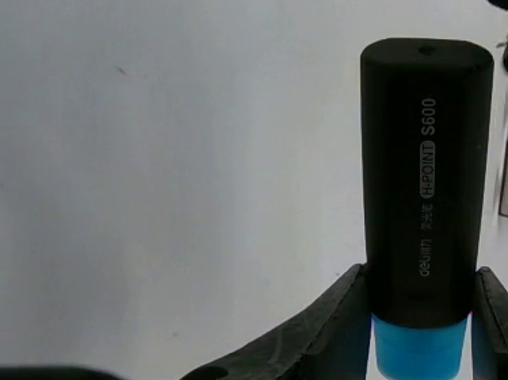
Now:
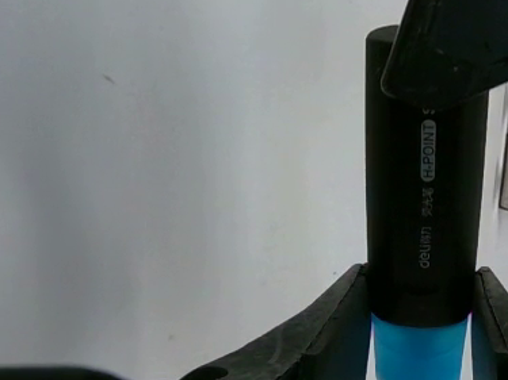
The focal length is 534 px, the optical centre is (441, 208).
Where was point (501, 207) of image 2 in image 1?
[501, 214]
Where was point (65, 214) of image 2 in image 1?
[71, 207]
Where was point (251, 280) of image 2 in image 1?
[253, 280]
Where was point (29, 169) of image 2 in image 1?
[36, 161]
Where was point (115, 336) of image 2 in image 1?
[117, 333]
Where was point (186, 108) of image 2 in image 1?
[194, 105]
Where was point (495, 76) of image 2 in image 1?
moved
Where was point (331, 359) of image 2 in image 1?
on the gripper
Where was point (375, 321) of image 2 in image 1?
on the gripper
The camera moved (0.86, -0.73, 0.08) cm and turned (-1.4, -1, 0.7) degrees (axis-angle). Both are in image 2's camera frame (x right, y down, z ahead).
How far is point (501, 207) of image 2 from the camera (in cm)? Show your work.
Match in image 1: (501, 214)
Lens distortion: small
With the camera's turn undone = (501, 214) rotated by (1.4, 1, -0.7) degrees = (510, 200)
Parallax in x = 510 - 501 = 9 px, too small to triangulate
Depth by eye ≈ 54.5 cm
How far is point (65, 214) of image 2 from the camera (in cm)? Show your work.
Match in image 1: (71, 207)
Lens distortion: too large to triangulate
Depth by eye ≈ 25.5 cm
